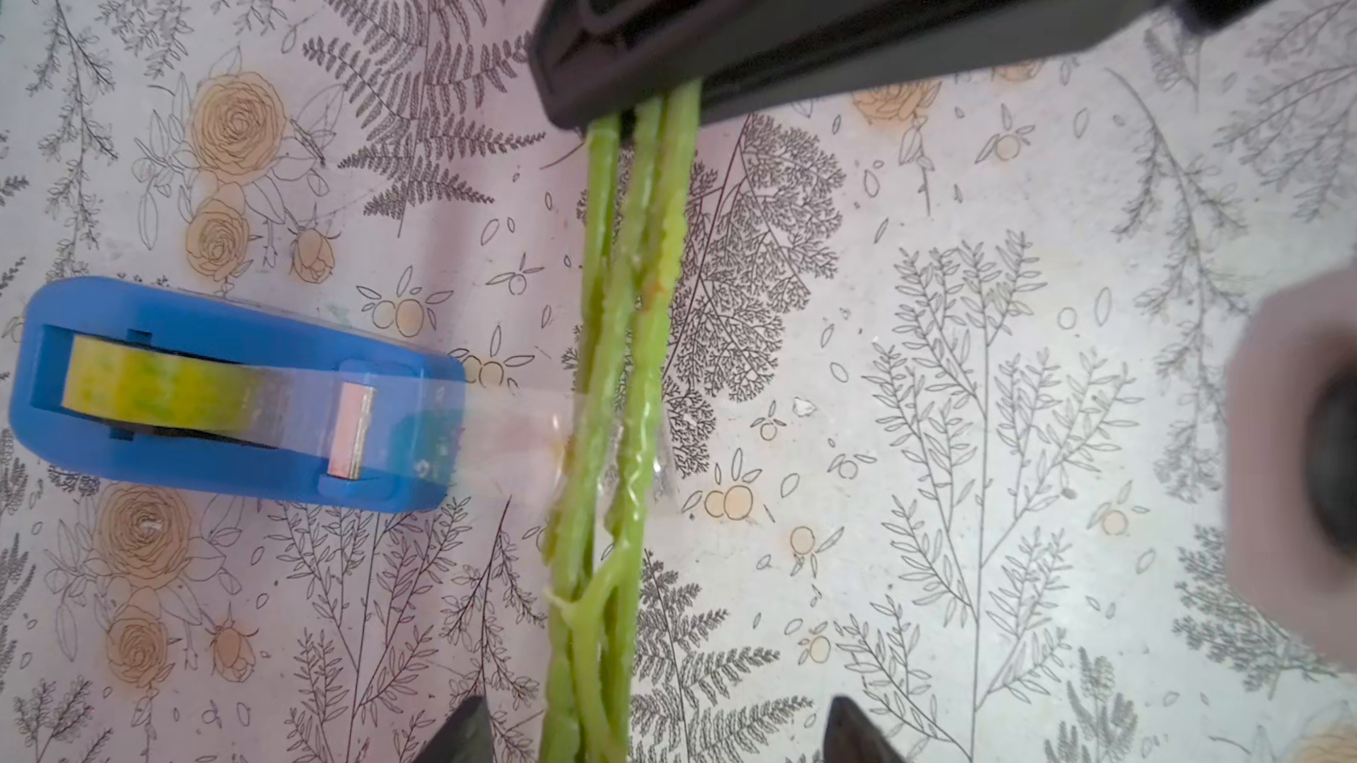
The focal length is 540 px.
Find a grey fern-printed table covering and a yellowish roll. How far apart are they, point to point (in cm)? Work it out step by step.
Grey fern-printed table covering: pixel (986, 257), depth ≈ 17.0 cm
Yellowish roll: pixel (131, 385), depth ≈ 14.0 cm
Difference across the image ≈ 24.2 cm
Depth difference = 17.0 - 14.0 = 3.0 cm
Distance = √(difference across the image² + depth difference²) = √(24.2² + 3.0²) = 24.4 cm
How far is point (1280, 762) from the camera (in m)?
0.159
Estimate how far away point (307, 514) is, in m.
0.191
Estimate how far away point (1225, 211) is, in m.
0.163
